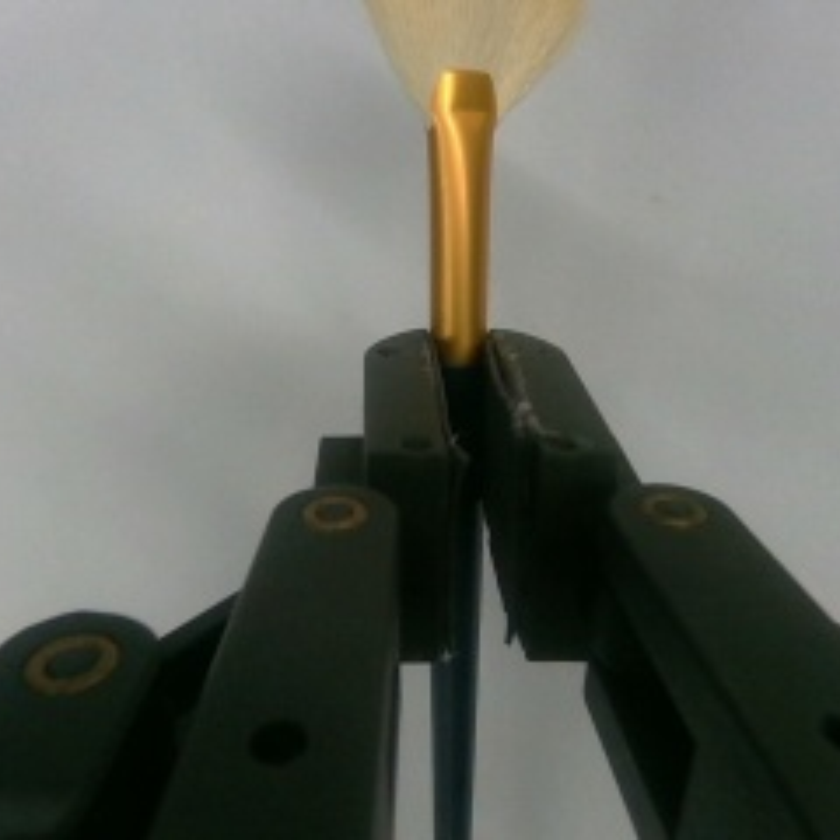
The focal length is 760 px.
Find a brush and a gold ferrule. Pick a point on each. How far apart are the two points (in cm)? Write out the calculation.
Brush: at (470, 47), depth ≈ 9.0 cm
Gold ferrule: at (463, 103), depth ≈ 8.4 cm
Offset across the image ≈ 0.9 cm
Depth offset = 9.0 − 8.4 = 0.6 cm
Total distance = √(offset across the image² + depth offset²) = √(0.9² + 0.6²) = 1.1 cm
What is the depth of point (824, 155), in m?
0.137
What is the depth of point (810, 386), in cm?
14.0
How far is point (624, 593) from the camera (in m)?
0.069
